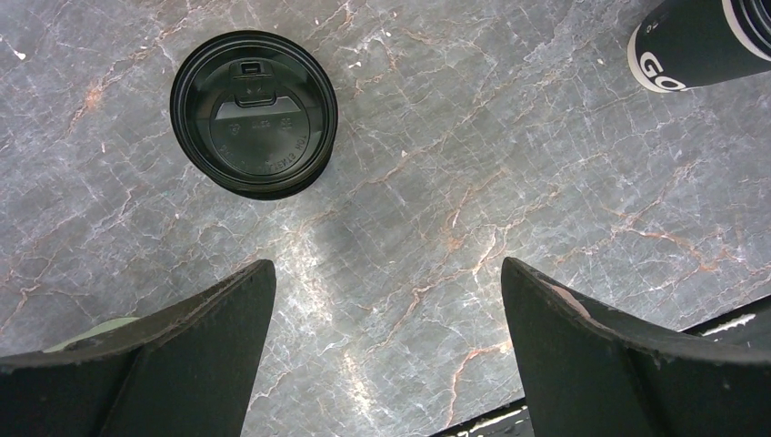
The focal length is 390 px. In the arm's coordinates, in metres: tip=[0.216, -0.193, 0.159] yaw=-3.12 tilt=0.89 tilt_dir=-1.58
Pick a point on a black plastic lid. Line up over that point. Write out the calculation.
Black plastic lid: pixel (253, 93)
Spot straight below the gripper: (379, 245)
Offset right in the image ≈ -0.077 m
Offset up in the image ≈ 0.096 m
Image right, in the arm's axes = (cos(yaw), sin(yaw)) = (cos(-3.12), sin(-3.12)) = (-1.000, -0.022)
Image up, in the arm's axes = (-sin(yaw), cos(yaw)) = (0.022, -1.000)
Move = offset right × image right + offset up × image up = -0.077 × (-1.000, -0.022) + 0.096 × (0.022, -1.000) = (0.079, -0.094) m
Goal = tip + move = (0.216, -0.193) + (0.079, -0.094) = (0.295, -0.287) m
Length of the move = √(0.079² + (-0.094)²) = 0.123 m
Lined up before moving (within 0.02 m)? 0.123 ≥ 0.02, so no
